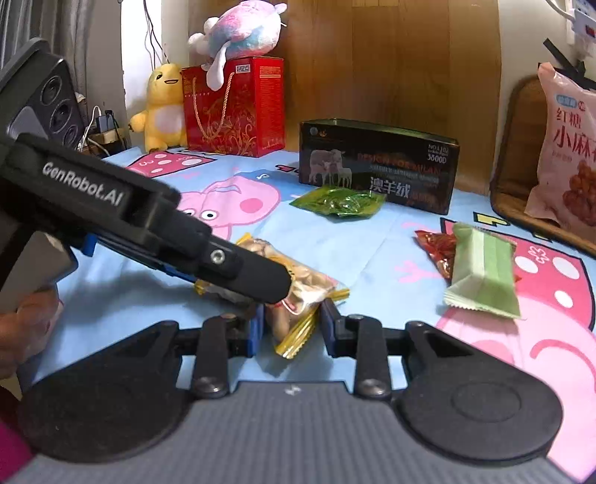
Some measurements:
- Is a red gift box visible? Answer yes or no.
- Yes.
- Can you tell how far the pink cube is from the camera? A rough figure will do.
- I can't find the pink cube in this picture.
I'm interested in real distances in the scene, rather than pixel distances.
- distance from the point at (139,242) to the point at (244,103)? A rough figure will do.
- That's roughly 47 cm.
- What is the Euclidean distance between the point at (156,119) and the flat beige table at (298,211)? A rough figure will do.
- I can't tell, because I don't see any flat beige table.
